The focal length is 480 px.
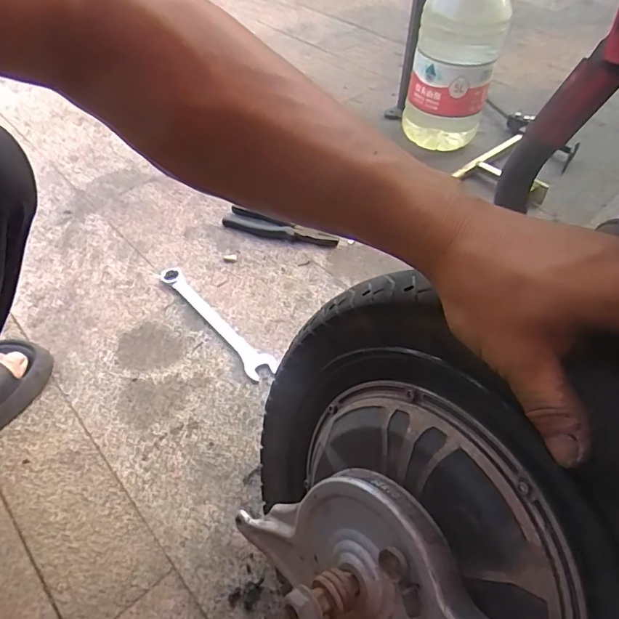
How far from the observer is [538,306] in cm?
19.7

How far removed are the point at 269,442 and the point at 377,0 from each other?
5.855ft

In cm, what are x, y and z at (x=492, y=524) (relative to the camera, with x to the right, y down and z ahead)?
(9.8, 11.4, 25.4)

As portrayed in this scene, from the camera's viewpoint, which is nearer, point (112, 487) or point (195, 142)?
point (195, 142)

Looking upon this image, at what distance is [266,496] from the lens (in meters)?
0.44

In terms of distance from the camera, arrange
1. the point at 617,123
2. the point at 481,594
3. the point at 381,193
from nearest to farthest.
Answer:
the point at 381,193
the point at 481,594
the point at 617,123

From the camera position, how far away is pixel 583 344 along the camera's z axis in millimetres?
201

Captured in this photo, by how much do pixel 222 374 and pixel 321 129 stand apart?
0.45m

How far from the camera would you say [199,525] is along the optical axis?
495 millimetres

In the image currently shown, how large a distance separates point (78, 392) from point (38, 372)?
0.06 m

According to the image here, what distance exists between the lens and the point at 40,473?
1.723ft

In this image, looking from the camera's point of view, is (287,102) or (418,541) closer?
(287,102)

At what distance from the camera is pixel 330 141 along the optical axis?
216 mm

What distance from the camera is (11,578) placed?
461 millimetres

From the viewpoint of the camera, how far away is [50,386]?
59.6 centimetres

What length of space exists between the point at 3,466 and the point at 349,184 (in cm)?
52.9

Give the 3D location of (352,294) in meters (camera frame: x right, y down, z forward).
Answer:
(0.030, -0.010, 0.336)

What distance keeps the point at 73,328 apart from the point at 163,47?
20.93 inches

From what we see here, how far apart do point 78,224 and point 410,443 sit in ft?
2.32

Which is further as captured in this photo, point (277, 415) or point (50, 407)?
point (50, 407)

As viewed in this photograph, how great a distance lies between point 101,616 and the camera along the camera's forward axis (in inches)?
17.43

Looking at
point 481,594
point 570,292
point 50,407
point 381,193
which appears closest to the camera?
point 570,292

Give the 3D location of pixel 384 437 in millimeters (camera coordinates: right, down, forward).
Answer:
(48, 82, 304)
